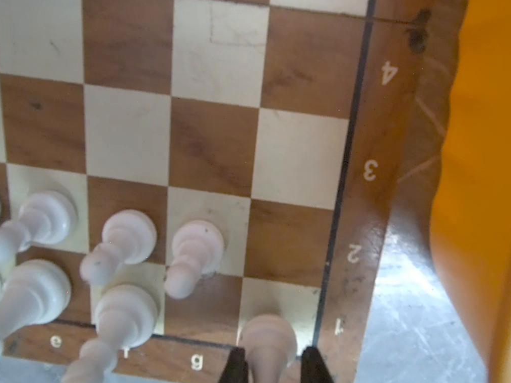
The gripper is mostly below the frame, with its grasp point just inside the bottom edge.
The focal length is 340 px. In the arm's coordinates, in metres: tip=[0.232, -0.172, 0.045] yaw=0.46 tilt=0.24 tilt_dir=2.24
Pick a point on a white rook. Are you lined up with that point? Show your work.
White rook: pixel (268, 332)
Spot straight below the gripper: (273, 370)
Error right in the picture ≈ -0.002 m
Error up in the picture ≈ 0.005 m
Picture right, in the arm's axes = (cos(yaw), sin(yaw)) = (cos(0.46), sin(0.46)) = (0.896, 0.444)
Picture up, in the arm's axes = (-sin(yaw), cos(yaw)) = (-0.444, 0.896)
Move = error right · picture right + error up · picture up = -0.002 · (0.896, 0.444) + 0.005 · (-0.444, 0.896) = (-0.004, 0.004) m
New position = tip + move = (0.232, -0.172) + (-0.004, 0.004) = (0.228, -0.168) m
Length of the move = √((-0.004)² + 0.004²) = 0.006 m
Lined up (within 0.02 m)? 0.006 < 0.02, so yes
